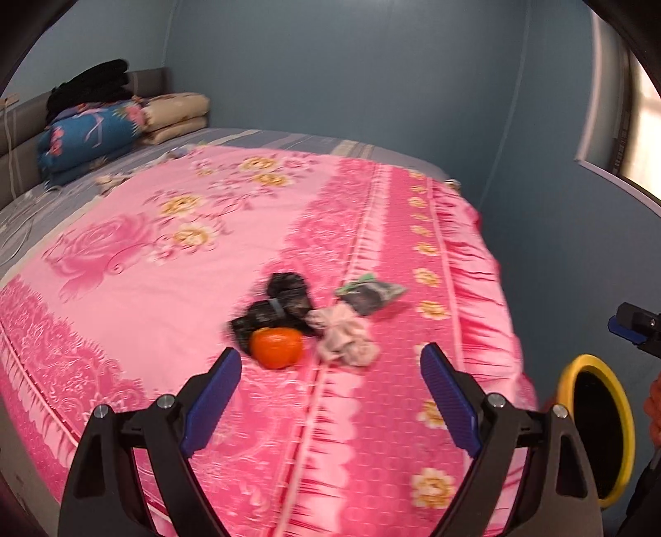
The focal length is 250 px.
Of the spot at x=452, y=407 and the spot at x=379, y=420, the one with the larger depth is the spot at x=379, y=420.
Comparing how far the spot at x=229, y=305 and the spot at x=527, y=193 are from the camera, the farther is the spot at x=527, y=193.
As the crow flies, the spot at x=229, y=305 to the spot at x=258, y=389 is 0.13 metres.
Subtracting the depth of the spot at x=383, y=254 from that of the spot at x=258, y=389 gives -0.23 metres.
